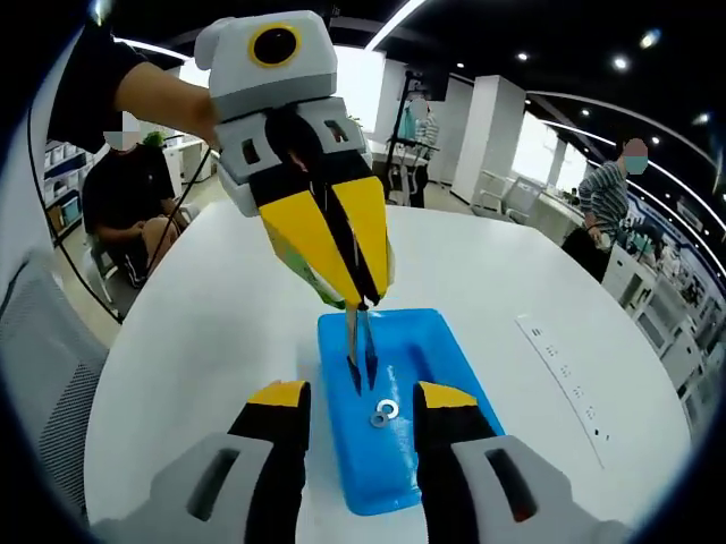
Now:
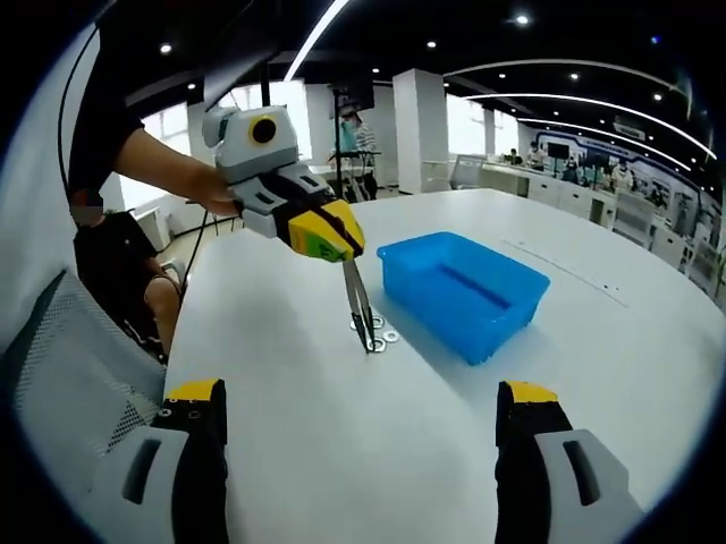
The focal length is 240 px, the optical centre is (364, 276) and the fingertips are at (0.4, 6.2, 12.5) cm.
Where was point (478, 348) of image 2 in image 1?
[370, 503]
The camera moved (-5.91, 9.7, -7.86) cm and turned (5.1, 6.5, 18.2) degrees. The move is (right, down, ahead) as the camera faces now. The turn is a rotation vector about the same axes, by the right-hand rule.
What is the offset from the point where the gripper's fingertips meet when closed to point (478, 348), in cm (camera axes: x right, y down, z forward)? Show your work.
In image 1: (370, 503)
Lens distortion: too large to triangulate
Estimated depth ≈ 17.0 cm
Right of the camera ≈ 9.1 cm
Down from the camera ≈ 5.7 cm
Offset = (right, down, depth) − fingertips = (9.1, 5.7, 17.0) − (0.4, 6.2, 12.5) = (8.7, -0.5, 4.5) cm
Between the fingers? no
